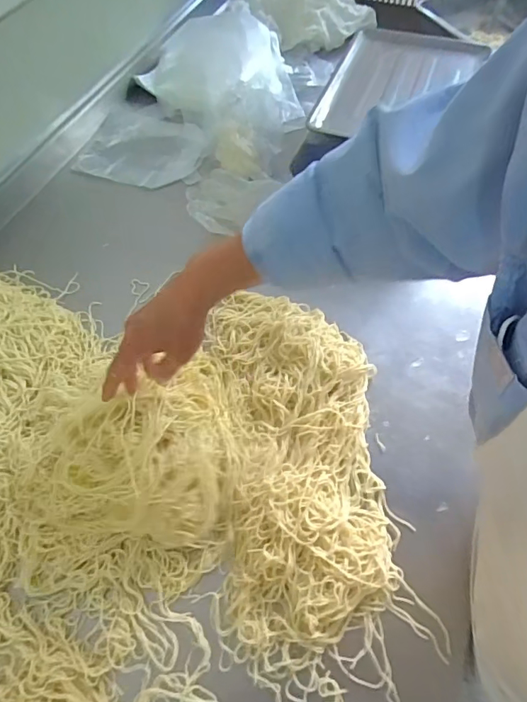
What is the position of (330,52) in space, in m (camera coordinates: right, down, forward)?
(0.152, -0.680, 1.082)

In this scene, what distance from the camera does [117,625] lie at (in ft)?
1.518

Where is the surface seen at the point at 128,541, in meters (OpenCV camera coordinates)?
(-0.143, 0.202, 0.497)

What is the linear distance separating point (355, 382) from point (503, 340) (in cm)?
33.0

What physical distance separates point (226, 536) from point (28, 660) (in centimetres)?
21.5

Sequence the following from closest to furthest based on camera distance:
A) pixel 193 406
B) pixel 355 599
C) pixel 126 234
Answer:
pixel 355 599
pixel 193 406
pixel 126 234

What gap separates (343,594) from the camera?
47.2cm

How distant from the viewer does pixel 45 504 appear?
0.499 meters

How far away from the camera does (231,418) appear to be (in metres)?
0.561

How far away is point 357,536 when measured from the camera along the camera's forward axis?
1.652 feet

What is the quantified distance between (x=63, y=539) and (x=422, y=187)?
1.548 feet

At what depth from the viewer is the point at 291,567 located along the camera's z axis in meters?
0.480

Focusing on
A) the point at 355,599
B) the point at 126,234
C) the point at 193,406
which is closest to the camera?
the point at 355,599

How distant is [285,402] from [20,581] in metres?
0.339

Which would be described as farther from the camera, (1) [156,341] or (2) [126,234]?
(2) [126,234]

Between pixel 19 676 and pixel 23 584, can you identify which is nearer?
pixel 19 676

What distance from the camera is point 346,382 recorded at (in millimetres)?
590

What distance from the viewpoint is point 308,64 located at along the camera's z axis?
105.4 centimetres

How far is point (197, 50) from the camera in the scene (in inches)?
37.44

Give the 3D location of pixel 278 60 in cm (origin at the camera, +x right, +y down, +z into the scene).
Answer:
(3.1, -63.0, 102.5)

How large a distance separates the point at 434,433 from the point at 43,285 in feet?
1.933

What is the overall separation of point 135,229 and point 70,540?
491 mm

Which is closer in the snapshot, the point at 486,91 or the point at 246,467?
the point at 486,91
